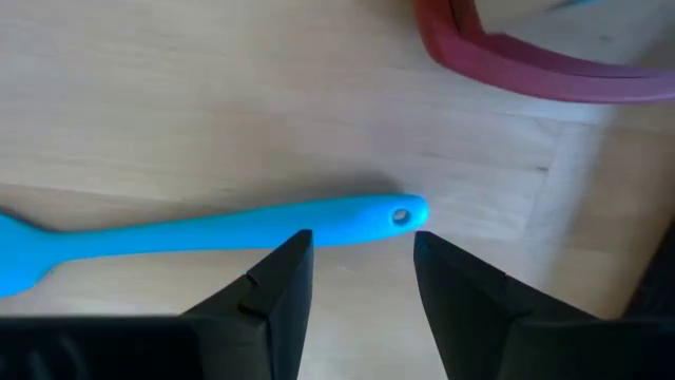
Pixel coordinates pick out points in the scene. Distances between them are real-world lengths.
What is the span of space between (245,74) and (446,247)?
3.13 inches

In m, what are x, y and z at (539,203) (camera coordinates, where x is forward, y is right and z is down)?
(0.122, 0.073, 0.005)

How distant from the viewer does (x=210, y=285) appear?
0.443 feet

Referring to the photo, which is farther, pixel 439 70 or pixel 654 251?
pixel 654 251

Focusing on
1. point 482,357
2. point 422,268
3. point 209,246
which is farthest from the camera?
point 209,246

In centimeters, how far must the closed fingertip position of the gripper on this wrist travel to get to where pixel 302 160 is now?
3.7

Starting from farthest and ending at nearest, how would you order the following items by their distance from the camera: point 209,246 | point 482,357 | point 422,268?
1. point 209,246
2. point 422,268
3. point 482,357

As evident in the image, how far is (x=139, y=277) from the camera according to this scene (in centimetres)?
13.4

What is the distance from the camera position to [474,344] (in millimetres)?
71

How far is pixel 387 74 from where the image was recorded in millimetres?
107

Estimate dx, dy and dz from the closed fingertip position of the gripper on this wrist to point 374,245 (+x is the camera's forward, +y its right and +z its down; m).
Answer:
(0.019, 0.004, 0.002)

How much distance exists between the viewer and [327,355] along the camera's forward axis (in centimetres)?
14.7

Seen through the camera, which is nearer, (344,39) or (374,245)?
(344,39)

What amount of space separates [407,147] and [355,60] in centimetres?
3.3

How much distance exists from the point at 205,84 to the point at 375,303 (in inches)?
4.02

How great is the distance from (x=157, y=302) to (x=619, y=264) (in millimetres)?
183

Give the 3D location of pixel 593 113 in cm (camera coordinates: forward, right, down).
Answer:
(11.1, 8.4, -2.5)

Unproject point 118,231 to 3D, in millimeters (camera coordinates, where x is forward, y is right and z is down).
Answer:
(122, -78, 15)

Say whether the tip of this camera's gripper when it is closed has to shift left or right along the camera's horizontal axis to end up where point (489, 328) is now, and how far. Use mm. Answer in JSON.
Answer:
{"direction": "right", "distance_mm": 19}

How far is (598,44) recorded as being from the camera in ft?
0.341

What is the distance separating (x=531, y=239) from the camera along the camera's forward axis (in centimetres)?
12.7

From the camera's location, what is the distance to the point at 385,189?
0.121m

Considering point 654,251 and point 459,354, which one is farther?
point 654,251

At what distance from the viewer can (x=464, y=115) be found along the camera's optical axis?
0.366ft

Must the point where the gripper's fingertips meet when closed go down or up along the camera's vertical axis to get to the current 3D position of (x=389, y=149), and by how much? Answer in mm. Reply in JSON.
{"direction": "up", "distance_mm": 32}

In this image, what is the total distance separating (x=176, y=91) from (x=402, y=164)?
7.8 cm

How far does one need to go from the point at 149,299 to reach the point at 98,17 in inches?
4.04
